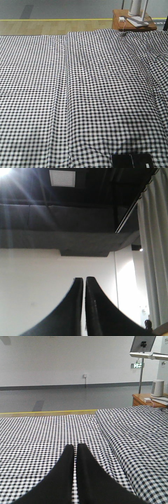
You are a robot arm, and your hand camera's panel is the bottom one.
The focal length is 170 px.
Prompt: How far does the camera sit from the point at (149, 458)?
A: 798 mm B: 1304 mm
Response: A

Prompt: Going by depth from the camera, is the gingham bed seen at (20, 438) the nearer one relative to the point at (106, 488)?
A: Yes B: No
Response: B

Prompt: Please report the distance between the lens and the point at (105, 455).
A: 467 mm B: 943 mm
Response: B

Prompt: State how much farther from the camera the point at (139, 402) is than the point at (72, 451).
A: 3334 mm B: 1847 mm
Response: B

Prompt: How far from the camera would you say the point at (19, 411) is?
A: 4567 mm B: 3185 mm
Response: B

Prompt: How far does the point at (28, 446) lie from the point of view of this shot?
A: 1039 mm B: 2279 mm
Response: A

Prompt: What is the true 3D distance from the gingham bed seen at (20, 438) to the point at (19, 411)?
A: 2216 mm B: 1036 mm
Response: A

